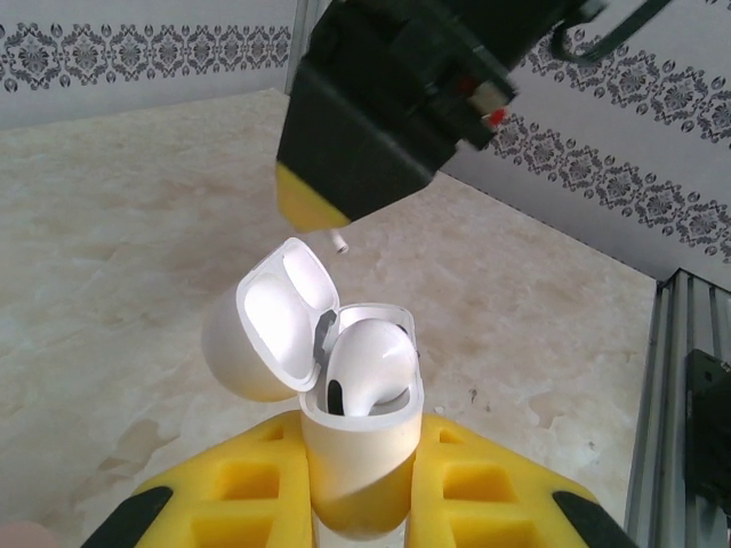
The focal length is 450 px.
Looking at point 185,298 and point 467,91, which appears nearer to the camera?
point 467,91

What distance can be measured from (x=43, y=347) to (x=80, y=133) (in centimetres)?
34.5

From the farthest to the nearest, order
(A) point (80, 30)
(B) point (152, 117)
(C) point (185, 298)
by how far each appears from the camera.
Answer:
(B) point (152, 117)
(A) point (80, 30)
(C) point (185, 298)

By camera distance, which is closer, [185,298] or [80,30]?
[185,298]

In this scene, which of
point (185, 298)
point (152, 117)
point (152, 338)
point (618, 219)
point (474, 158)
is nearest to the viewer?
point (152, 338)

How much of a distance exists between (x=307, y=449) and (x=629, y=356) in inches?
19.14

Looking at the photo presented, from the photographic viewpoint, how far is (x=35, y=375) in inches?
11.34

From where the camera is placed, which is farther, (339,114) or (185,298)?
(185,298)

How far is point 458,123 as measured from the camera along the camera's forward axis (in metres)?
0.144

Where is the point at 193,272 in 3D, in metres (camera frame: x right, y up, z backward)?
(-0.146, 0.005, -0.400)

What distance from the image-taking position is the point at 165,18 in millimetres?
608

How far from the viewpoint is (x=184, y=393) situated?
0.304 meters

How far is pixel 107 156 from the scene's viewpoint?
512 mm

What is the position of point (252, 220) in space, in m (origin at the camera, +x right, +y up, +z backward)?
(-0.113, 0.061, -0.484)

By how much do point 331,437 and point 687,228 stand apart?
73.3 centimetres

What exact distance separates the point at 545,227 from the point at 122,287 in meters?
0.551

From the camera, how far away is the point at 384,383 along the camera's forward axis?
2.88 inches

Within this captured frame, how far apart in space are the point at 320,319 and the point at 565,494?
5.2cm

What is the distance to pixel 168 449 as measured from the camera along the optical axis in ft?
0.894

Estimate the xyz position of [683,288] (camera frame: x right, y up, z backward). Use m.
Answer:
(0.447, -0.014, -0.610)

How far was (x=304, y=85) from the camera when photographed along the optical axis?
14.7 centimetres

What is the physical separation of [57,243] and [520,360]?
0.424 meters

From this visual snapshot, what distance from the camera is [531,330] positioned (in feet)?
1.486
